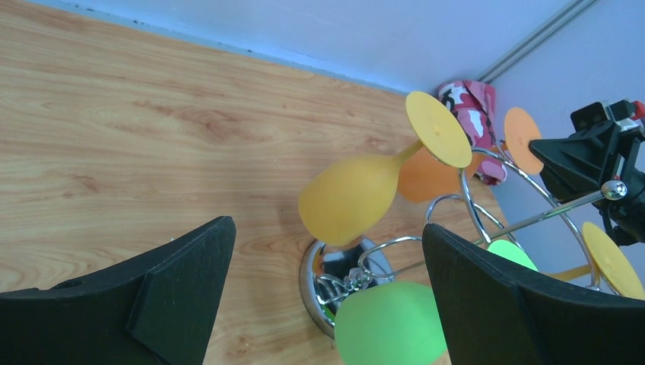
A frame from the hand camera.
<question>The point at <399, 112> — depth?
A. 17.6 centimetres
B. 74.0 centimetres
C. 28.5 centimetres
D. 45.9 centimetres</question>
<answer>B.</answer>
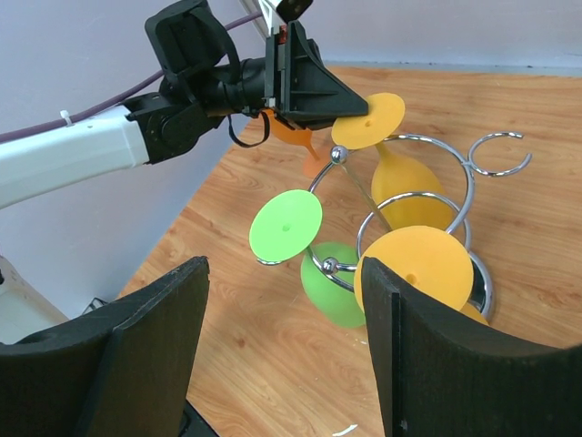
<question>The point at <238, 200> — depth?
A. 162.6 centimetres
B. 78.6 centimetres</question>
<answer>B.</answer>
